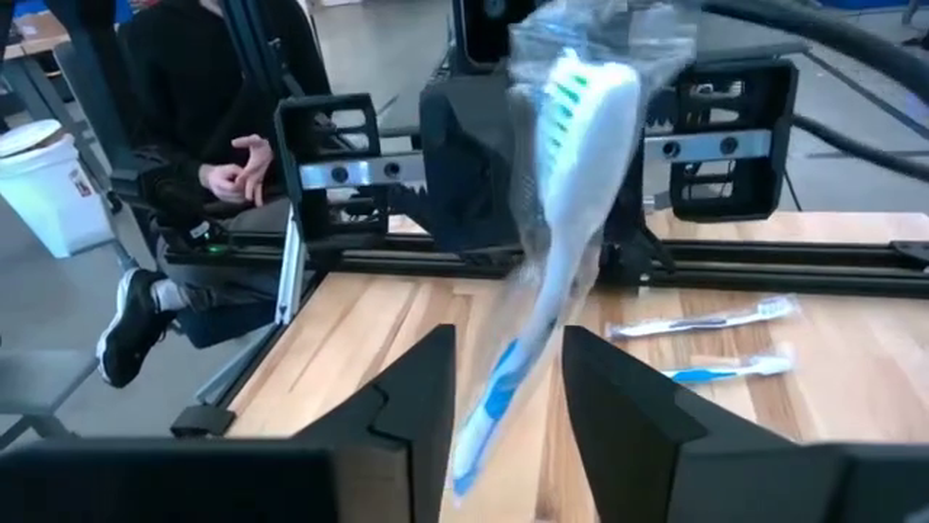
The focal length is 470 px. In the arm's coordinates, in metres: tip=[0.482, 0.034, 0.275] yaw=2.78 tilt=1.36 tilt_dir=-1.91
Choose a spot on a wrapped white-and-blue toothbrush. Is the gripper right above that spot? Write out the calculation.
Wrapped white-and-blue toothbrush: at (559, 218)
Going straight down, the gripper lands: below the picture
Offset right in the picture ≈ 0.011 m
Offset up in the picture ≈ -0.006 m (measured in the arm's xy plane; from this camera angle, the point appears above the landing spot)
Picture right, in the arm's axes = (cos(yaw), sin(yaw)) = (cos(2.78), sin(2.78)) = (-0.935, 0.354)
Picture up, in the arm's axes = (-sin(yaw), cos(yaw)) = (-0.354, -0.935)
Move = offset right * picture right + offset up * picture up = 0.011 * (-0.935, 0.354) + (-0.006) * (-0.354, -0.935) = (-0.008, 0.010) m
New position = tip + move = (0.482, 0.034) + (-0.008, 0.010) = (0.474, 0.044) m
Length of the move = sqrt((-0.008)^2 + 0.010^2) = 0.013 m
Lined up (within 0.02 m)? 0.013 < 0.02, so yes
